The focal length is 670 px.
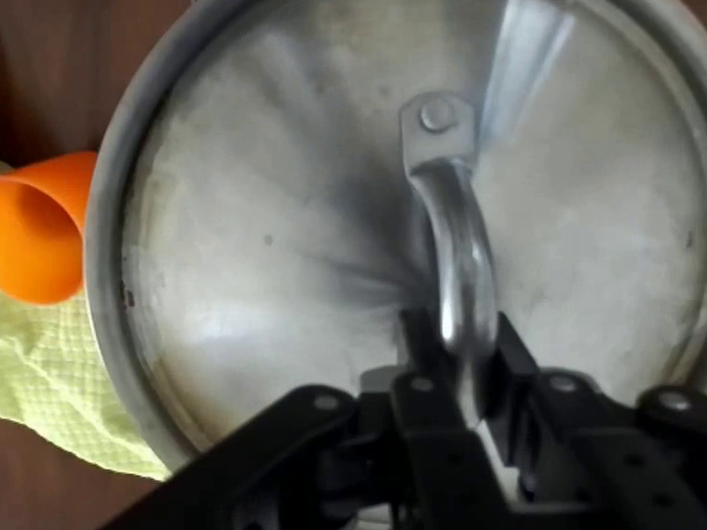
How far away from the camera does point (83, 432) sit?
1.735 feet

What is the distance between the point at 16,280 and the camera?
0.394m

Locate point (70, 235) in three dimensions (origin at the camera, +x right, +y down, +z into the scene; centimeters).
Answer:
(-18.0, -1.9, 42.4)

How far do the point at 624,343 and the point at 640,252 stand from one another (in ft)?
0.091

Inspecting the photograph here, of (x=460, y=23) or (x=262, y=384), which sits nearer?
(x=460, y=23)

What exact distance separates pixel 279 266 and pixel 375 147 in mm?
43

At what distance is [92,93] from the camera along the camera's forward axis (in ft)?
1.368

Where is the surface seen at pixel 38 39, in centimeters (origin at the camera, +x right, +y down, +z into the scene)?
(-19.1, -13.7, 40.6)

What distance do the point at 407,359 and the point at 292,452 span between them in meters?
0.047

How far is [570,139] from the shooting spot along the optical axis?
0.628 feet

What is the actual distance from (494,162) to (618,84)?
41 millimetres

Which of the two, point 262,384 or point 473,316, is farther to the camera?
point 262,384

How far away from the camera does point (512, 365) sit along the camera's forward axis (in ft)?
0.455

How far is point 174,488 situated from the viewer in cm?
9.7

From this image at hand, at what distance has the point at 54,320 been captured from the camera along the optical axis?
1.557ft

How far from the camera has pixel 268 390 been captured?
203mm

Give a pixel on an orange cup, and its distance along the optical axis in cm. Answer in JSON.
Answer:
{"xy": [23, 241], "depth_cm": 40.2}

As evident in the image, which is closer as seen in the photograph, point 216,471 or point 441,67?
point 216,471
